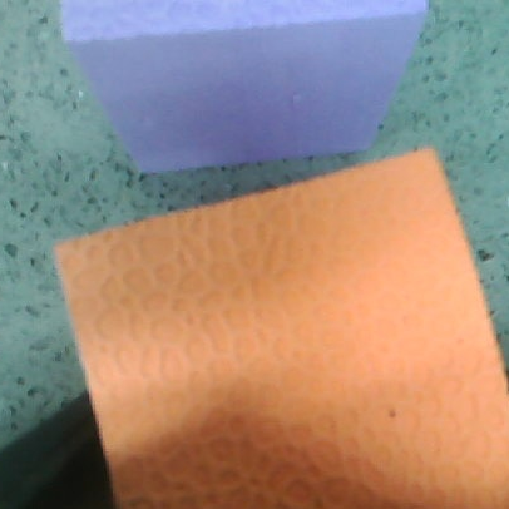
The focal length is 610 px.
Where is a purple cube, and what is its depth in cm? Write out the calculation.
Location: (204, 82)
Edge pixels: (92, 85), (396, 85)
Size in the image = 396 - 92 = 304 px
Physical size ≈ 5.9 cm
Distance from the camera = focal length × physical size / size in the image = 610 × 5.9 / 304 = 11.8 cm
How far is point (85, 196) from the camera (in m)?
0.155
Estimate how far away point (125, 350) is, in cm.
8.6
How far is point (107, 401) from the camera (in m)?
0.084
